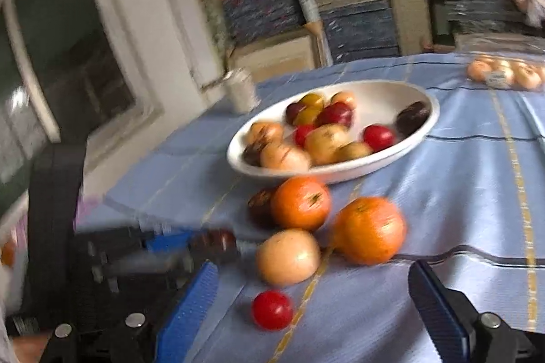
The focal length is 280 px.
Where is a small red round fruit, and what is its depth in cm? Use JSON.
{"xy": [272, 310], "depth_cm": 16.0}
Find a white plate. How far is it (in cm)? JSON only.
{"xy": [380, 99], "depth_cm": 38.2}
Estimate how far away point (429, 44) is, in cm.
115.5
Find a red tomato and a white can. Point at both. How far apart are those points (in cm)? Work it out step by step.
Red tomato: at (378, 136), depth ~ 26.1 cm
White can: at (239, 84), depth ~ 53.0 cm
Difference across the image ~ 26.9 cm
Depth difference = 53.0 - 26.1 = 26.9 cm
Total distance = sqrt(difference across the image**2 + depth difference**2) = sqrt(26.9**2 + 26.9**2) = 38.0 cm
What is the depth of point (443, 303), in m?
0.08
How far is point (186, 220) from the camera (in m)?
0.31
